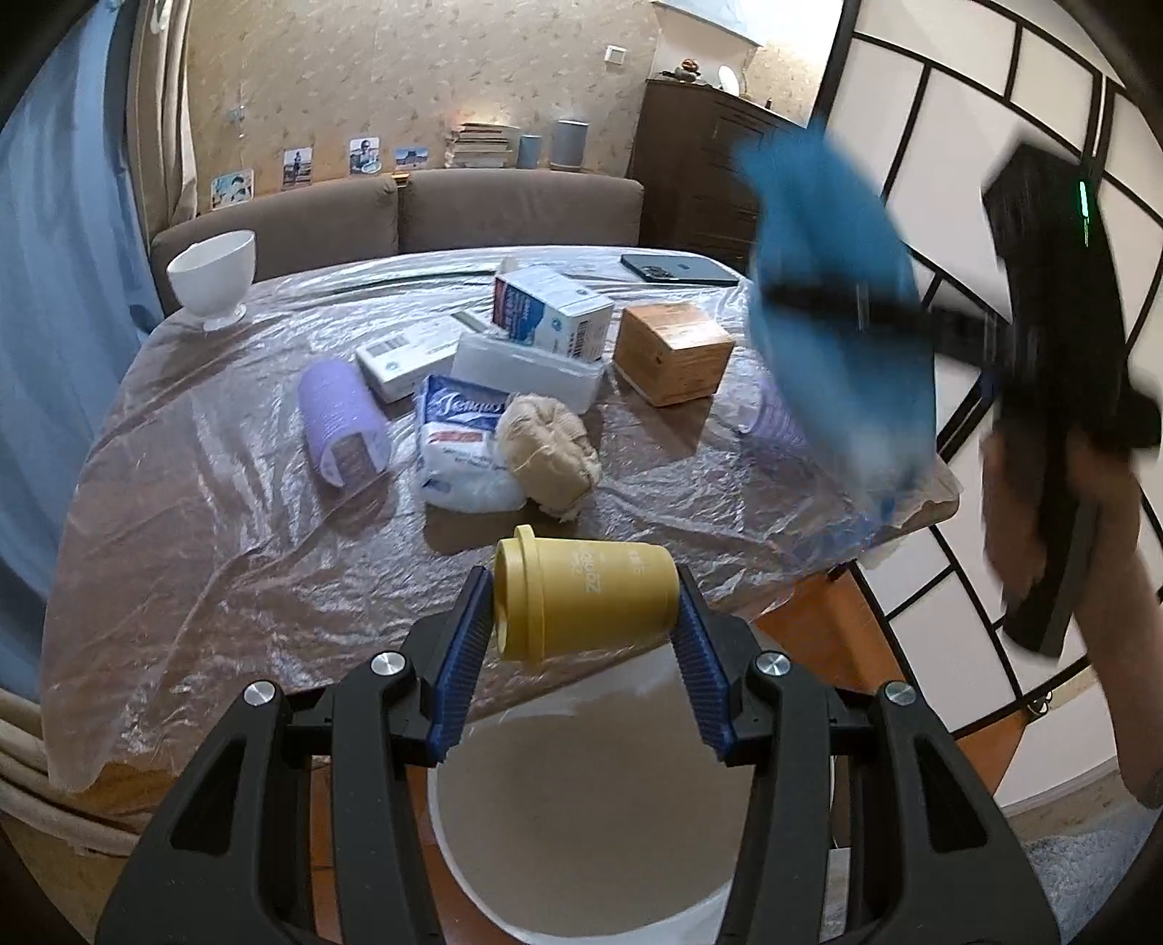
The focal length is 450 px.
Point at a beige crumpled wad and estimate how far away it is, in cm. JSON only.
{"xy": [549, 451], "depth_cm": 19.1}
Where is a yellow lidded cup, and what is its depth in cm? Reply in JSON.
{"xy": [586, 602], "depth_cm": 10.1}
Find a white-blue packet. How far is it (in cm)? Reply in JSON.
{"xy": [459, 444], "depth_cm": 20.3}
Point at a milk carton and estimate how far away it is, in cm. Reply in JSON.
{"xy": [549, 310], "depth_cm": 27.6}
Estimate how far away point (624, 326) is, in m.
0.292
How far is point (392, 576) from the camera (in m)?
0.183
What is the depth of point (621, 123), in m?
1.535
